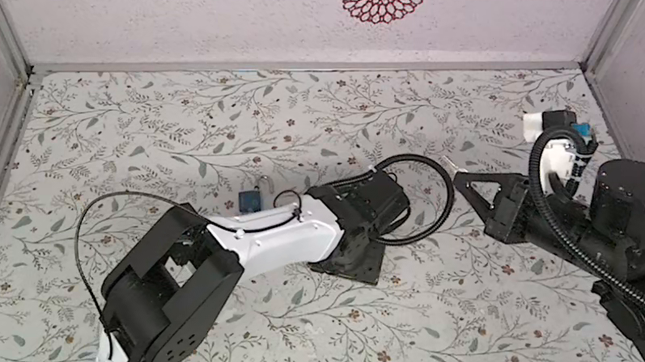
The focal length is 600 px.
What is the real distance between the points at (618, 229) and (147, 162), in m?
0.774
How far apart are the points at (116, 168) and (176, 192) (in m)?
0.123
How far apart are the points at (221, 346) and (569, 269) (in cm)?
55.6
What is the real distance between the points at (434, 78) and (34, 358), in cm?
87.1
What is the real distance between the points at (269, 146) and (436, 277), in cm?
37.1
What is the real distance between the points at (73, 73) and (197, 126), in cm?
30.2
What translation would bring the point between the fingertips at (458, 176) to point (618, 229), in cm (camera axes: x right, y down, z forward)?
9.3, 3.2, -17.1
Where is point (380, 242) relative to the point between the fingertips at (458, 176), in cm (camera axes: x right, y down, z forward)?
-6.6, 10.9, 15.6
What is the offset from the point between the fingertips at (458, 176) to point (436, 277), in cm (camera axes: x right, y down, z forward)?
3.5, 17.9, 23.7
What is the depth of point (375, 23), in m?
1.211
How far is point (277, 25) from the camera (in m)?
1.217
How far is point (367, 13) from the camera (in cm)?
119.7
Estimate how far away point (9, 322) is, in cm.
90.1
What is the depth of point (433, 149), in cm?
111.3
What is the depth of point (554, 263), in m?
0.962
